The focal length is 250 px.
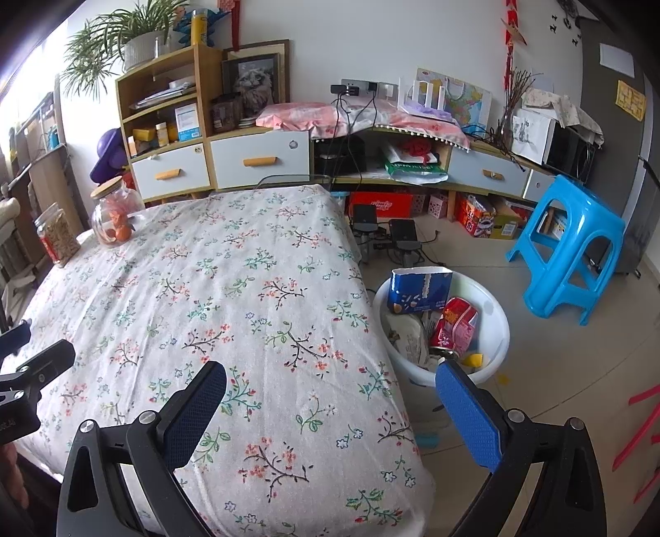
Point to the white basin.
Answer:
(497, 331)

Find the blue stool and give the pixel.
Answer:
(571, 244)

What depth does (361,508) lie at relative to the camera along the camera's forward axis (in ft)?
0.448

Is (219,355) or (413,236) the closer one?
(219,355)

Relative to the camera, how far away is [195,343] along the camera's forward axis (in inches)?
9.70

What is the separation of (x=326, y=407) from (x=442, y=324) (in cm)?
20.4

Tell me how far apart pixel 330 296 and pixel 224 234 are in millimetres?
230

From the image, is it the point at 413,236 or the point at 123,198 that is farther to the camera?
the point at 413,236

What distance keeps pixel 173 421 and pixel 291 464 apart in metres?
0.137

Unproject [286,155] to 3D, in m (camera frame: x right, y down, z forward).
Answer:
(-0.162, -0.481, 0.806)

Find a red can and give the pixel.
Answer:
(454, 329)

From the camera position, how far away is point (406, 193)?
3.366ft

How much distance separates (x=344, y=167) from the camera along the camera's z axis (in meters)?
0.871

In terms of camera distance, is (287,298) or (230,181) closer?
(287,298)

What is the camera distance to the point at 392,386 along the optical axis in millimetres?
218

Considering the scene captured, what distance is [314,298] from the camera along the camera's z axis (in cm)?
29.5

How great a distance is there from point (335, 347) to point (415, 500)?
163mm

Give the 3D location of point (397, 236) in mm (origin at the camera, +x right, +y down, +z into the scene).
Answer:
(209, -170, 775)

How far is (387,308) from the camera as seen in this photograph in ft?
1.102

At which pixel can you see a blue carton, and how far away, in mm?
(419,288), 321 mm

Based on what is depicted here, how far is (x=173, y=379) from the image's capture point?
0.694 feet
